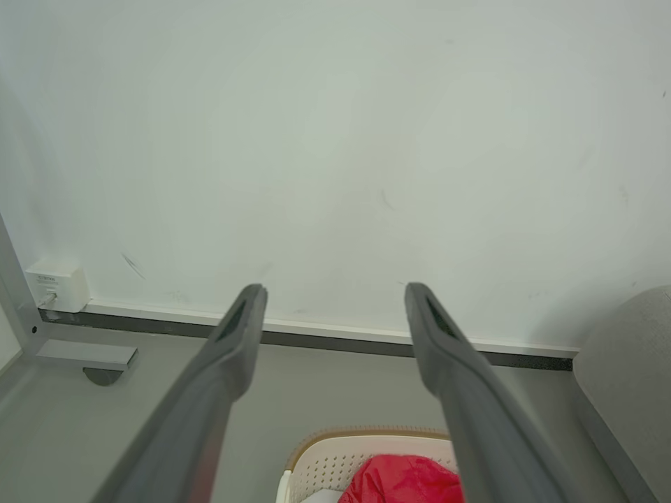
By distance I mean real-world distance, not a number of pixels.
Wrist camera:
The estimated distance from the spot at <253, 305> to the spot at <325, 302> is 62.2 cm.
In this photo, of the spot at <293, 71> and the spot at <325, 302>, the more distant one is the spot at <325, 302>.
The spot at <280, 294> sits 69.7 cm from the camera.
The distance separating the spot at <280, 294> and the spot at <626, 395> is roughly 62.1 cm.
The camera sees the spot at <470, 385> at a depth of 7.1 cm.
